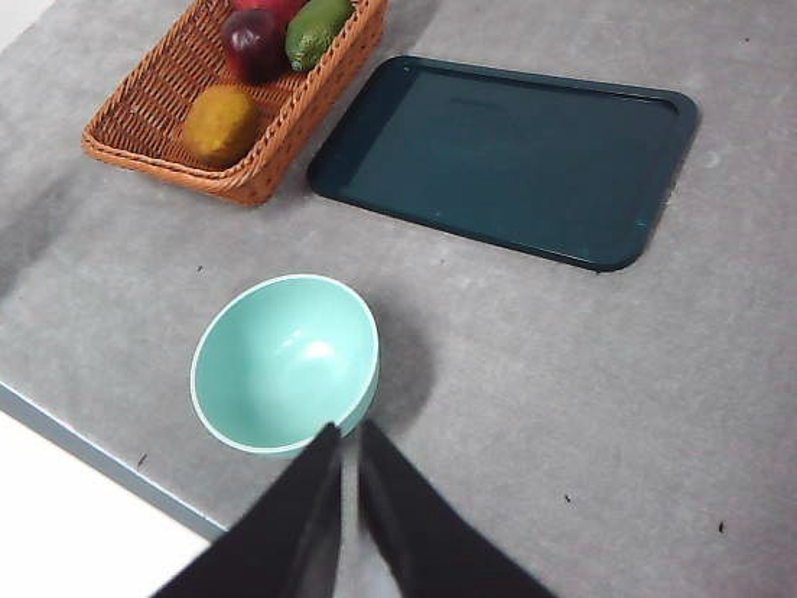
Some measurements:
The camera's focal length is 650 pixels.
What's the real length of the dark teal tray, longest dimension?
26.6 cm
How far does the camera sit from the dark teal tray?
47.7 cm
